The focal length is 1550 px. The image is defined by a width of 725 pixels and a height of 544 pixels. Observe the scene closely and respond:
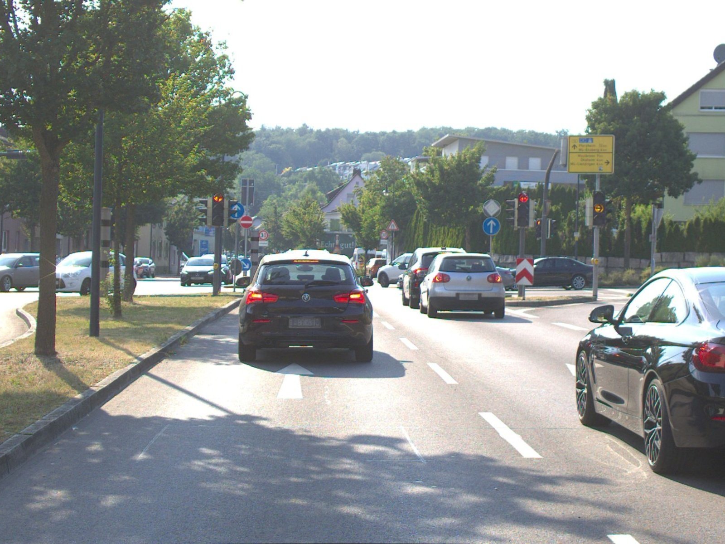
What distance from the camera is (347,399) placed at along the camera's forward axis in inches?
613

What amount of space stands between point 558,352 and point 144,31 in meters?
8.65

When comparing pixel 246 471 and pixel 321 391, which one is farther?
pixel 321 391

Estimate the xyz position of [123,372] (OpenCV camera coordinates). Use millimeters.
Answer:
(-2574, 1076, 16730)

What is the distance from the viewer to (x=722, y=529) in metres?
8.61

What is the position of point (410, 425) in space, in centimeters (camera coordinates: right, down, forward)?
(42, 132, 1347)

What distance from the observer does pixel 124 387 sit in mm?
15459

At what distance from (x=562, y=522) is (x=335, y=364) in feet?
36.9

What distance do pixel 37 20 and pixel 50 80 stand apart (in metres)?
2.59

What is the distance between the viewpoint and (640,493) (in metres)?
9.75

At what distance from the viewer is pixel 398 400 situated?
1553 cm

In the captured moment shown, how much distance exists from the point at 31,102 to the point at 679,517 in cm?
1019

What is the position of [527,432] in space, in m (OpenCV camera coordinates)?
(1.37, 1.33, 12.91)

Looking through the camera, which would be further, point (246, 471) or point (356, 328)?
point (356, 328)

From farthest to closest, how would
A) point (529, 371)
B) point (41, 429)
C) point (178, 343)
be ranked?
point (178, 343) → point (529, 371) → point (41, 429)

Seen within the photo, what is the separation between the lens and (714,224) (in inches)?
3088

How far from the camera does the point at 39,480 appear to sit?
10.1 metres

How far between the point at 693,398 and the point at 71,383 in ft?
23.8

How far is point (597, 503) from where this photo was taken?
370 inches

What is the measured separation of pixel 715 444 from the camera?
941 cm

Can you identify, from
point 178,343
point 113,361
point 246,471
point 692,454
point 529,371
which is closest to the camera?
point 692,454

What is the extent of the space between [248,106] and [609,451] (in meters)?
28.0

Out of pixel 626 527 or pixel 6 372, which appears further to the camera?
pixel 6 372
